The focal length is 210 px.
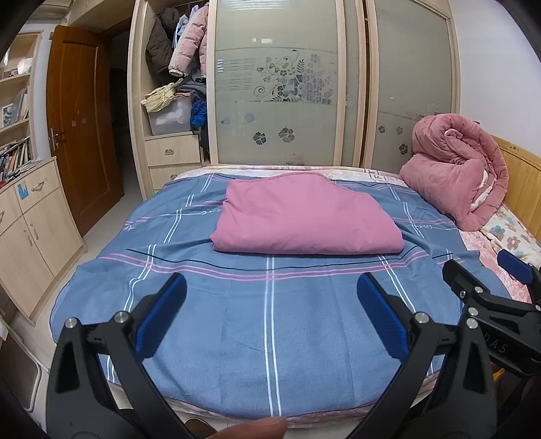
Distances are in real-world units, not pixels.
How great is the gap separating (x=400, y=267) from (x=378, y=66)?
1213 mm

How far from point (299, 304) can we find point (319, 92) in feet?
3.761

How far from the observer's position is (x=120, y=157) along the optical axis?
252.5cm

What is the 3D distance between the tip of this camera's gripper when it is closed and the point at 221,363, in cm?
26.2

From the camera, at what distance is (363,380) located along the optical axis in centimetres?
23.8

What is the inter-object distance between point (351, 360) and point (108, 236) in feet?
6.298

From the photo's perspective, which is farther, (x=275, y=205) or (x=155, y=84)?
(x=155, y=84)

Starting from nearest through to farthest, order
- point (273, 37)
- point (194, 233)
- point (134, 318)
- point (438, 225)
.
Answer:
point (134, 318) < point (194, 233) < point (438, 225) < point (273, 37)

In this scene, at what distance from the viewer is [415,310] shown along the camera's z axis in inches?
13.51

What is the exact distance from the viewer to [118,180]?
194.8 centimetres

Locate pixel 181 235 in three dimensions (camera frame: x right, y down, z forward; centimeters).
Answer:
(-26.2, 6.0, 56.6)

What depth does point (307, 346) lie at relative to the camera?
0.305 m

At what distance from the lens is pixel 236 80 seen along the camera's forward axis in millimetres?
1016

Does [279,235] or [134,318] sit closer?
[134,318]

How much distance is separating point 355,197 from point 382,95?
2.955ft

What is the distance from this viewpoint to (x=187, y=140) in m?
1.244

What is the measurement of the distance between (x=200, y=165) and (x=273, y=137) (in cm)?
52.4

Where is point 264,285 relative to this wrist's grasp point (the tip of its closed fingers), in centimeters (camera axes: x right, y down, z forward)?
(-1.3, 11.5, 29.7)

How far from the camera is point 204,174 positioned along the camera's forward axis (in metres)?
1.017

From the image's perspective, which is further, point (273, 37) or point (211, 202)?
point (273, 37)

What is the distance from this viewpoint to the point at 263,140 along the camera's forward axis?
120.8 cm

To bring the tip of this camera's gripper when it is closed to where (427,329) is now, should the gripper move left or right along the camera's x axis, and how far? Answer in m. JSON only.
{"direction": "right", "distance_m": 0.061}

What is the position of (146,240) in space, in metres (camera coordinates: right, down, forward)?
(-0.370, 0.076, 0.537)

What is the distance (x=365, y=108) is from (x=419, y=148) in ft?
1.399

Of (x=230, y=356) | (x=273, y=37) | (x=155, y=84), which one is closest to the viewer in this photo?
(x=230, y=356)

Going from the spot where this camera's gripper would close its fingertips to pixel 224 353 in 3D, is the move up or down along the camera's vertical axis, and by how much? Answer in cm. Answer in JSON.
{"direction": "down", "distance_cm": 19.7}

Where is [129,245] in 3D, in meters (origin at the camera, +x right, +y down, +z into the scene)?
(-0.406, 0.088, 0.493)
